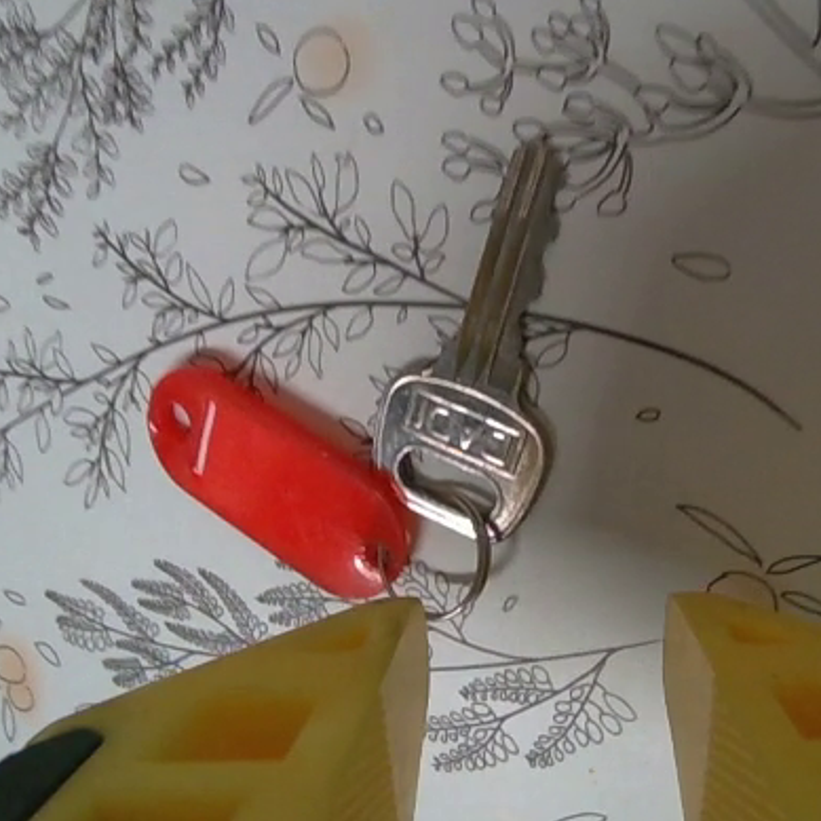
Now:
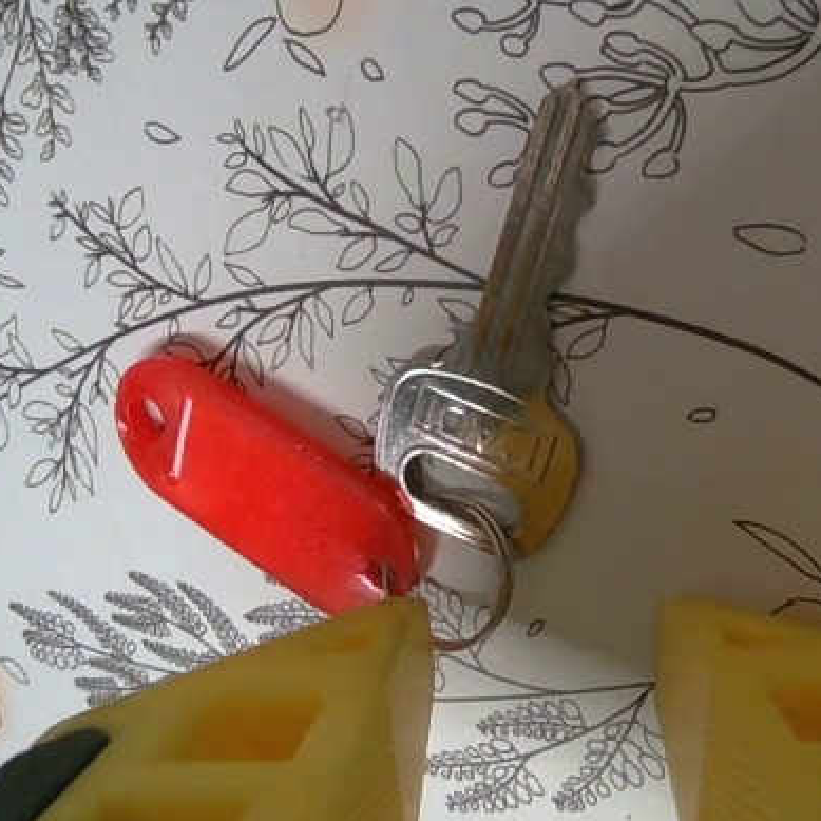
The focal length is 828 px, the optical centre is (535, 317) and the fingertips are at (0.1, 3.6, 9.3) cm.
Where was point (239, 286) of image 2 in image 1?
[258, 306]
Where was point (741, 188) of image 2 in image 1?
[677, 225]
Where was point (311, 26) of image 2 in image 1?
[323, 86]
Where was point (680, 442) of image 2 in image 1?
[631, 437]
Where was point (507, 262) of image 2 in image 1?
[485, 285]
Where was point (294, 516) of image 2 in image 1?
[302, 506]
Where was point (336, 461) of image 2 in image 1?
[340, 457]
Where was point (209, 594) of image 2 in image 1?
[226, 578]
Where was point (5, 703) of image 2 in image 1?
[38, 684]
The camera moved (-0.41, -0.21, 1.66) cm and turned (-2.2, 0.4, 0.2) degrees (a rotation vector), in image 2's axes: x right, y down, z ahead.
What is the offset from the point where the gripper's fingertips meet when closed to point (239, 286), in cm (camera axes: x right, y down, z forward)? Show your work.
Same point in image 1: (258, 306)
Lens distortion: small
Without the rotation = (258, 306) rotated by (2.2, -0.4, -0.2) degrees = (251, 275)
Parallax in x = 251 − 239 = 12 px
Pixels from centre = 251 − 535 = -284 px
Depth = (focal length × move right − pixels from centre × move ahead) / parallax = (828 × (-0.41) − (-284) × 1.66) / 12 = (-339.48 − (-471.44)) / 12 = 131.96 / 12 = 11.0 cm
Right of the camera = (x − centre x) × depth / focal length = (239 − 535) × 11.0 / 828 = -3.9 cm
Down from the camera = (y − centre y) × depth / focal length = (286 − 317) × 11.0 / 828 = -0.4 cm
From the fingertips = (right, down, depth) − fingertips = (-3.9, -0.4, 11.0) − (0.1, 3.6, 9.3) = (-4.0, -4.0, 1.7) cm
If I closed now, would that point be between the fingertips? no
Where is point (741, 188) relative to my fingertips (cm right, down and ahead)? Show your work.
Same point in image 1: (677, 225)
Lens distortion: small
Without the rotation = (677, 225) rotated by (2.2, -0.4, -0.2) degrees = (671, 192)
Parallax in x = 671 − 741 = -70 px
Pixels from centre = 671 − 535 = 136 px
Depth = (focal length × move right − pixels from centre × move ahead) / parallax = (828 × (-0.41) − 136 × 1.66) / (-70) = (-339.48 − 225.76) / (-70) = -565.24 / (-70) = 8.1 cm
Right of the camera = (x − centre x) × depth / focal length = (741 − 535) × 8.1 / 828 = 2.0 cm
Down from the camera = (y − centre y) × depth / focal length = (188 − 317) × 8.1 / 828 = -1.3 cm
From the fingertips = (right, down, depth) − fingertips = (2.0, -1.3, 8.1) − (0.1, 3.6, 9.3) = (1.9, -4.9, -1.2) cm
If I closed now, would that point be between the fingertips? no
